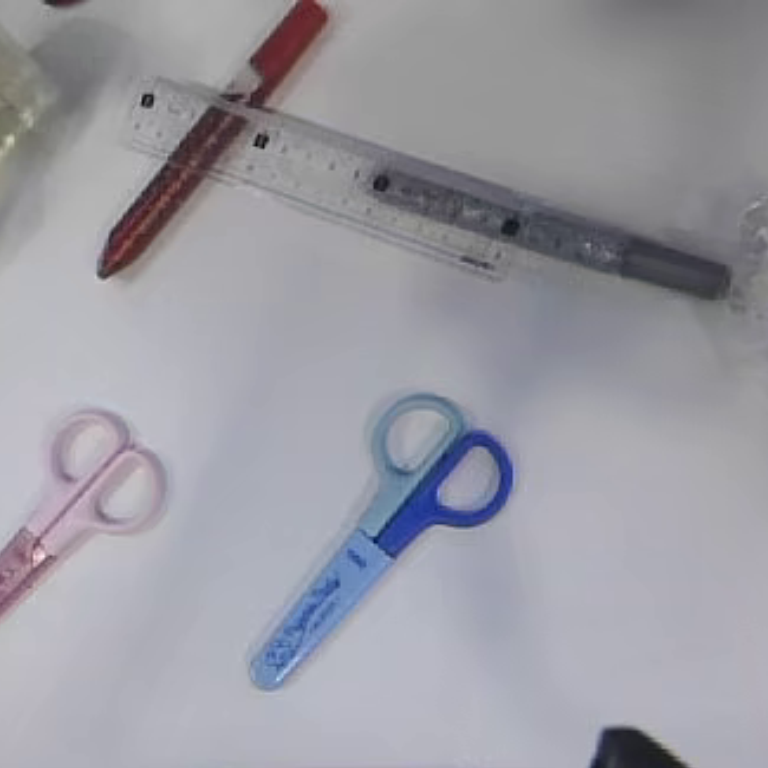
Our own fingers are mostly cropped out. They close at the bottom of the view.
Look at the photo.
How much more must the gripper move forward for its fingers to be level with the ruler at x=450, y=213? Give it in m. 0.322 m
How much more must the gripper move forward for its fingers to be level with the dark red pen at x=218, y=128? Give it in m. 0.365 m
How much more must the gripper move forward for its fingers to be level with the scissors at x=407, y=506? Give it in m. 0.279 m
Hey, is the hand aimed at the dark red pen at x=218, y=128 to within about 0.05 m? yes
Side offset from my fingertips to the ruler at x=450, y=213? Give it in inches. right 2.7 in
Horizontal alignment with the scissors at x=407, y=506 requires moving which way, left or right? right
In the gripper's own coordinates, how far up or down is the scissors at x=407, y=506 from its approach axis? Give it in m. down 0.093 m
